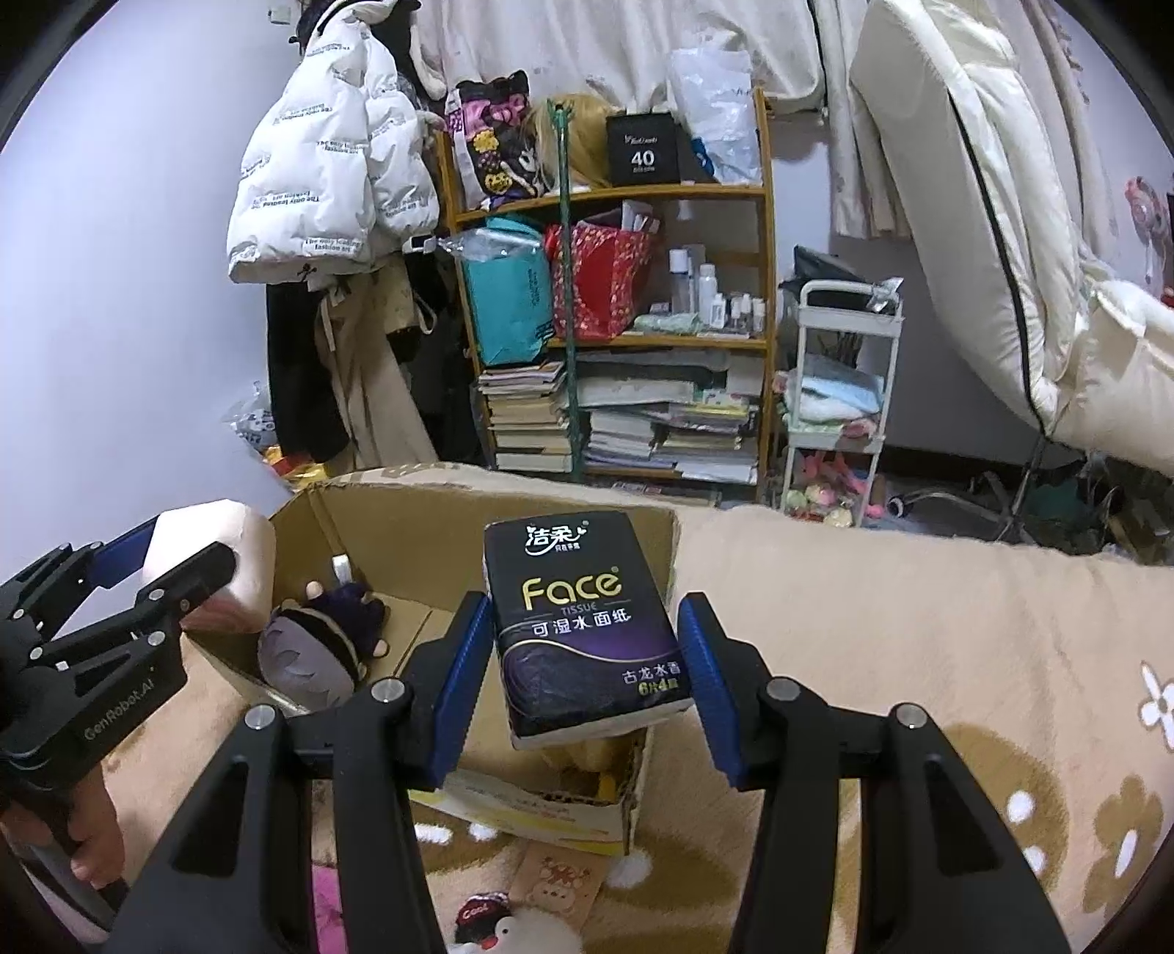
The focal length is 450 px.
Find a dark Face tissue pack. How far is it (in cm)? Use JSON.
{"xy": [588, 654], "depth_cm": 10.5}
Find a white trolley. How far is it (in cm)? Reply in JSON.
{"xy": [813, 319], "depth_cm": 64.9}
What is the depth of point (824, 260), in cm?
62.2
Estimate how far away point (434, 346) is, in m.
1.093
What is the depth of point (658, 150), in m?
0.705
